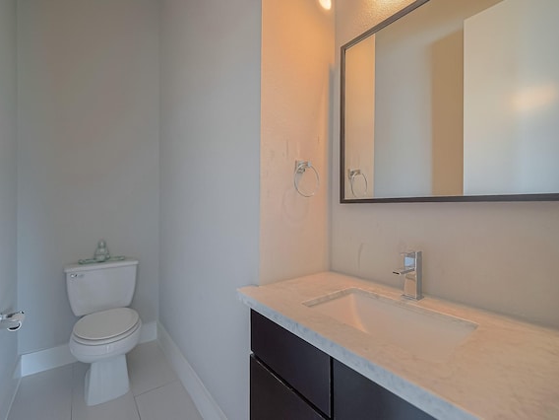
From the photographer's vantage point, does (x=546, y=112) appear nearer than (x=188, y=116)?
Yes

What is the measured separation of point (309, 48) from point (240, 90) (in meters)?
0.39

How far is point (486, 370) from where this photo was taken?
0.53m

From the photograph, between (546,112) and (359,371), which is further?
(546,112)

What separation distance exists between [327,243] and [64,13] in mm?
2533

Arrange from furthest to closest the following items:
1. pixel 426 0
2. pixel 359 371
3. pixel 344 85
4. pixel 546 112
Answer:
pixel 344 85 → pixel 426 0 → pixel 546 112 → pixel 359 371

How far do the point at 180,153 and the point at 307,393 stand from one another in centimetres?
164

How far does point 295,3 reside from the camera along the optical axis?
1.17 meters

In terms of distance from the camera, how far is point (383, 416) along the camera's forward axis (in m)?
0.55

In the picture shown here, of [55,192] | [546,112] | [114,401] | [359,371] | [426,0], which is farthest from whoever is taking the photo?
[55,192]

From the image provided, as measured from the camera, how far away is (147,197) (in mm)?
2240

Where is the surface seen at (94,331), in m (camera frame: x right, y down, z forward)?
(-1.13, 0.74, 1.52)

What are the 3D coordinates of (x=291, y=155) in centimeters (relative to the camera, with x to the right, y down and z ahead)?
(5, -25, 118)

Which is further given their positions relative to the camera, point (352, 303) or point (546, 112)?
point (352, 303)

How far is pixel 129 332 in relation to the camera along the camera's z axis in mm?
1567

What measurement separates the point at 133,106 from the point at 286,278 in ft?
6.61

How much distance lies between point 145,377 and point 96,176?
1.56 meters

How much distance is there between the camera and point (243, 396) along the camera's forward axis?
1.15 metres

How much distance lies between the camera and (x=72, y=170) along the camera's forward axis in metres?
1.93

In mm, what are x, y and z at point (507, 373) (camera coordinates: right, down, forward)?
(438, 315, 526)

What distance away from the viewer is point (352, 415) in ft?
1.99

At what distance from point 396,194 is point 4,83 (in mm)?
2232

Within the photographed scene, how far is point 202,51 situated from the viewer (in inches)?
59.5
